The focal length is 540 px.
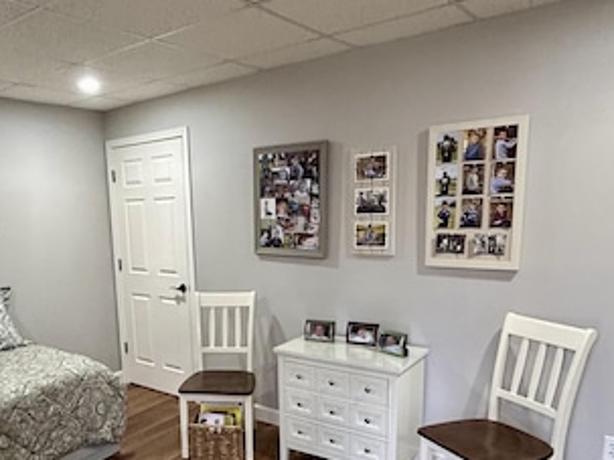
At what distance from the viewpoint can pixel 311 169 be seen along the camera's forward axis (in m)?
3.30

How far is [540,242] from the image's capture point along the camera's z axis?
2.71 metres

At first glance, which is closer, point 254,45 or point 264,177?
point 254,45

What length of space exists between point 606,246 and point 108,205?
11.2 feet

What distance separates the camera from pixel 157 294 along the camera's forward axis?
4082 mm

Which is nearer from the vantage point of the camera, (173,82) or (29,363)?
(29,363)

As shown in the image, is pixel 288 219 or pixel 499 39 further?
pixel 288 219

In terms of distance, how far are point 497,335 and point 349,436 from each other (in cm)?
90

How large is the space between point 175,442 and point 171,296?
1170 mm

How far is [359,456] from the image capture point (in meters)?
2.78

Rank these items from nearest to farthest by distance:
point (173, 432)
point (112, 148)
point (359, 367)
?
point (359, 367) < point (173, 432) < point (112, 148)

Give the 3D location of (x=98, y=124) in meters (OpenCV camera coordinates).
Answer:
(-1.69, -0.83, 4.22)

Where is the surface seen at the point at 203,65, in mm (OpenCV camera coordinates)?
(-625, -926, 3187)

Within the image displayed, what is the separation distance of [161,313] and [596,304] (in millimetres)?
2856

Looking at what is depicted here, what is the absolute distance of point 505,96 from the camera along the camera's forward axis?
2781 mm

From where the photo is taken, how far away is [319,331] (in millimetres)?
3212

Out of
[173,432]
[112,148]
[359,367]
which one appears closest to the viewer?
[359,367]

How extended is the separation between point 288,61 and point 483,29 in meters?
1.03

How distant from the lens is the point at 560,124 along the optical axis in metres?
2.67

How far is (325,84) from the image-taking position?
326 centimetres

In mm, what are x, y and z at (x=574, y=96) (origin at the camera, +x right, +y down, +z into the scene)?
(1109, -544, 2644)

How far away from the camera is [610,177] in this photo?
8.47 feet

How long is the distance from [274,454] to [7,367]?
168 cm
